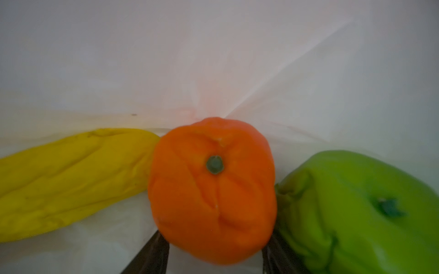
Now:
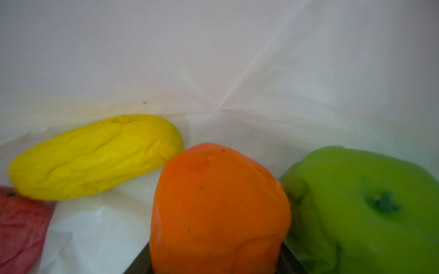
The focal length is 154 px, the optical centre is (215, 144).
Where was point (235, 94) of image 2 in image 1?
[241, 113]
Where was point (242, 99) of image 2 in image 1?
[250, 118]
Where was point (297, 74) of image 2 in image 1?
[298, 96]
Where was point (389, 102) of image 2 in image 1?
[378, 124]
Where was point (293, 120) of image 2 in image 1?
[300, 140]
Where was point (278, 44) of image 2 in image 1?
[276, 68]
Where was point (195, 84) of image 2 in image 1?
[200, 101]
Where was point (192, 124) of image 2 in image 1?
hidden
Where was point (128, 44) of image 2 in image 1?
[125, 58]
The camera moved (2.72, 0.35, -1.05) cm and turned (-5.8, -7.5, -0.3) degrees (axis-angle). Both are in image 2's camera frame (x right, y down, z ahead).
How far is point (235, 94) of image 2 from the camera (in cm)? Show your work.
In image 1: (241, 113)
Lens distortion: small
With the camera's turn undone = (241, 113) rotated by (5.8, 7.5, 0.3) degrees = (264, 95)
Shift in x = 264 - 235 = 29 px
Pixels from centre = 264 - 215 = 49 px
Depth = (focal length * move right - pixels from centre * move ahead) / shift = (154 * 2.72 - 49 * (-1.05)) / 29 = (418.88 - (-51.45)) / 29 = 470.33 / 29 = 16.2 cm
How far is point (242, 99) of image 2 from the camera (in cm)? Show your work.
In image 1: (250, 118)
Lens distortion: small
With the camera's turn undone = (250, 118) rotated by (5.8, 7.5, 0.3) degrees = (273, 100)
Shift in x = 273 - 242 = 31 px
Pixels from centre = 273 - 215 = 58 px
Depth = (focal length * move right - pixels from centre * move ahead) / shift = (154 * 2.72 - 58 * (-1.05)) / 31 = (418.88 - (-60.9)) / 31 = 479.78 / 31 = 15.5 cm
